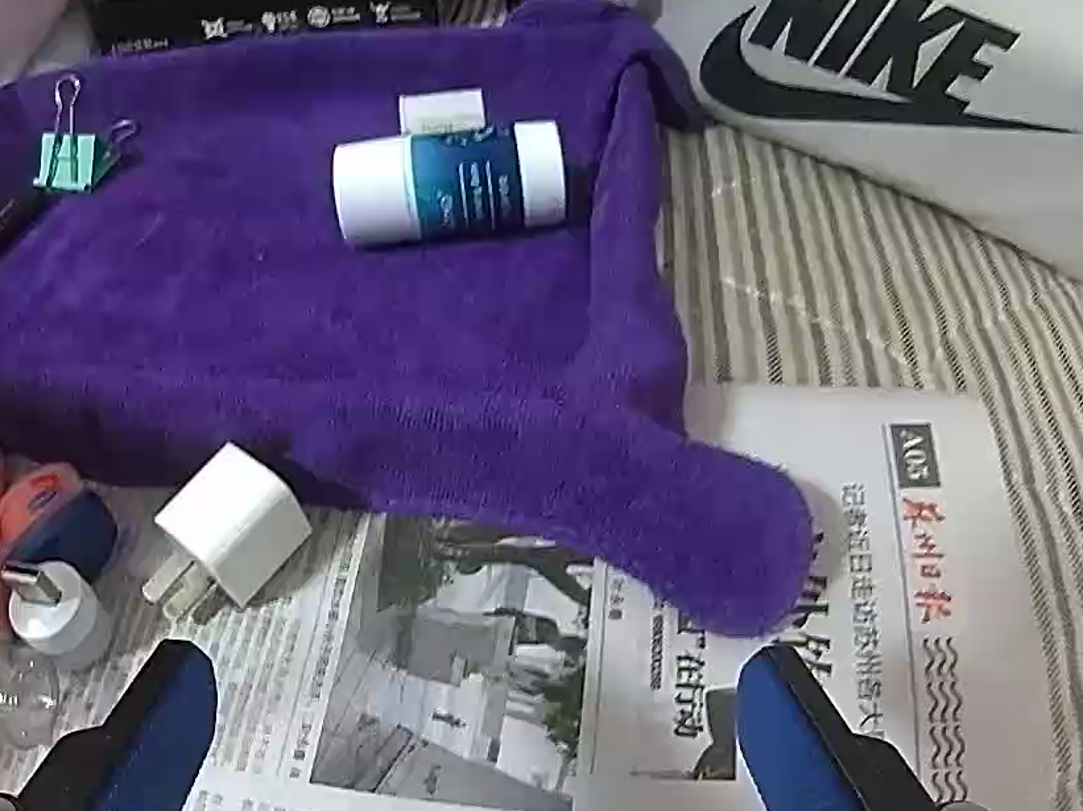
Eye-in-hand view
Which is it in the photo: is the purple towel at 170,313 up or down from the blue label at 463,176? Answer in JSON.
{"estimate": "down"}
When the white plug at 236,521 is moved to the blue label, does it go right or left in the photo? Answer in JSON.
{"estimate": "right"}
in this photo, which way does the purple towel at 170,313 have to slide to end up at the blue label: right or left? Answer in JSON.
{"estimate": "right"}
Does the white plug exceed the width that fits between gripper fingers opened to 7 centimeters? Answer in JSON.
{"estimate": false}
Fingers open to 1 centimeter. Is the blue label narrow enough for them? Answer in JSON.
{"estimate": false}
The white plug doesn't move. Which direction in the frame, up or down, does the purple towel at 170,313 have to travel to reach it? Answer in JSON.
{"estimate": "down"}
